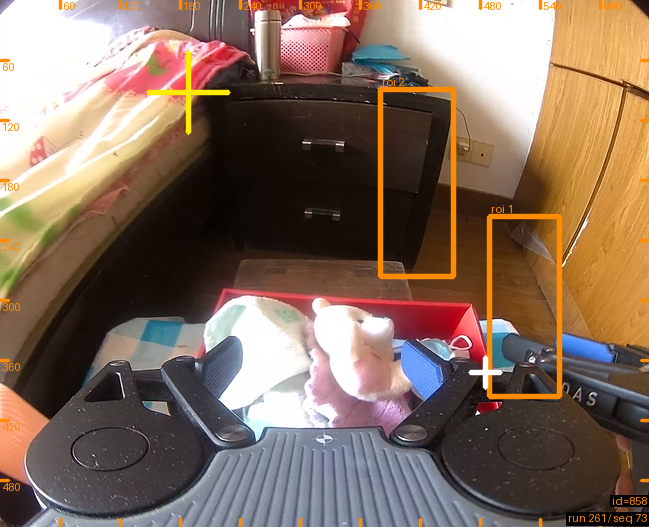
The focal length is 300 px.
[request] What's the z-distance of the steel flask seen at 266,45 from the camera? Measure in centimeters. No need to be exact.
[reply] approximately 54 cm
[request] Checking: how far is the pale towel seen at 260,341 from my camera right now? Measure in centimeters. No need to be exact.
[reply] approximately 24 cm
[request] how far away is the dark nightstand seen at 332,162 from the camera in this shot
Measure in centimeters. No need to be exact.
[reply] approximately 64 cm
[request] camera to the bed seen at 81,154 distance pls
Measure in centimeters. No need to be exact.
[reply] approximately 34 cm
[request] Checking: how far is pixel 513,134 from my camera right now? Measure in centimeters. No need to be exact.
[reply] approximately 85 cm
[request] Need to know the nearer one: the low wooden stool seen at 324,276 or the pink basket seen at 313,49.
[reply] the low wooden stool
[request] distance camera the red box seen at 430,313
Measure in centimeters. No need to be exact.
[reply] approximately 32 cm
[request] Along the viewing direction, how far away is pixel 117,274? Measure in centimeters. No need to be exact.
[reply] approximately 39 cm
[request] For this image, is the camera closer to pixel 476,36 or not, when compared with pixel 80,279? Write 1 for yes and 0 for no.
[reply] 0
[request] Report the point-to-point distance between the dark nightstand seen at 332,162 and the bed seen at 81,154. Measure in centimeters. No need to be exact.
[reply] approximately 51 cm
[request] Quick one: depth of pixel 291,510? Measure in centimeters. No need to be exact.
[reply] approximately 4 cm
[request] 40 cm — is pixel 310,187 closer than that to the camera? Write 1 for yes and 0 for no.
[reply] 0
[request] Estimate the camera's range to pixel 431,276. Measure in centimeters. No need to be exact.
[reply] approximately 83 cm
